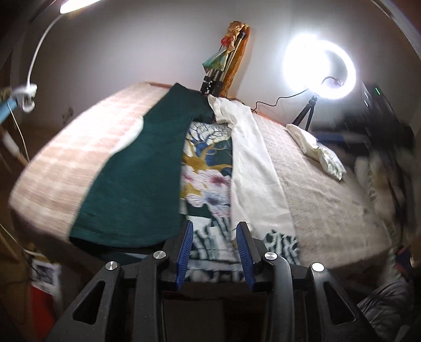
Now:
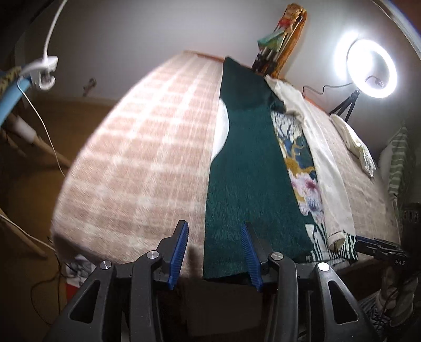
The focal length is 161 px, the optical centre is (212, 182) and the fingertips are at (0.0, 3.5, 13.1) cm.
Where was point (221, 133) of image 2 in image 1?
[126, 140]
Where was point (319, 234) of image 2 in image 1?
[218, 230]
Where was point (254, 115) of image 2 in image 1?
[169, 125]
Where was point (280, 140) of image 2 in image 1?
[192, 143]
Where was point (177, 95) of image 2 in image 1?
[111, 116]
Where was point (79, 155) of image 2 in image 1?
[34, 158]
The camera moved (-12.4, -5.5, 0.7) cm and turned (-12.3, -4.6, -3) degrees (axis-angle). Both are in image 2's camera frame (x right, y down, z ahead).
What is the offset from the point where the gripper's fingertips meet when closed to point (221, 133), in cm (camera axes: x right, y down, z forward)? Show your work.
Match in image 1: (126, 140)
Lens distortion: too large to triangulate
Depth ≈ 21.1 cm
Right of the camera ≈ 1.3 cm
Down from the camera ≈ -6.7 cm
Offset = (right, down, depth) − fingertips = (1.3, -6.7, 21.1) − (0.0, 3.5, 13.1) = (1.3, -10.2, 8.0) cm
Between the fingers? no
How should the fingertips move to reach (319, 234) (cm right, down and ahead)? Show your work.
Match in image 1: (218, 230)
Lens distortion: too large to triangulate
Depth ≈ 17.3 cm
Right of the camera ≈ 14.4 cm
Down from the camera ≈ 7.0 cm
Offset = (right, down, depth) − fingertips = (14.4, 7.0, 17.3) − (0.0, 3.5, 13.1) = (14.4, 3.5, 4.2) cm
Between the fingers? no
